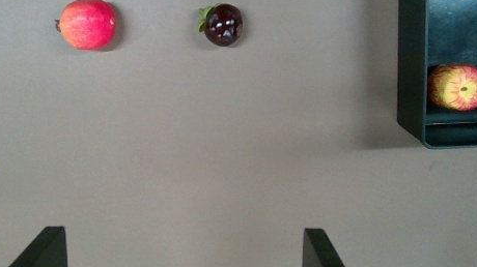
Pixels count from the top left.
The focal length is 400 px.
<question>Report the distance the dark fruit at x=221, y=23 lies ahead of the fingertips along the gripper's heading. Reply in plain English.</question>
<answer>Estimated 420mm.</answer>
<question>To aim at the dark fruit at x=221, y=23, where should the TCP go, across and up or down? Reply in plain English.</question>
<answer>Move 26mm right and 131mm up to align with the dark fruit at x=221, y=23.</answer>
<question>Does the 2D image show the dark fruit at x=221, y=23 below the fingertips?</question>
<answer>No.</answer>
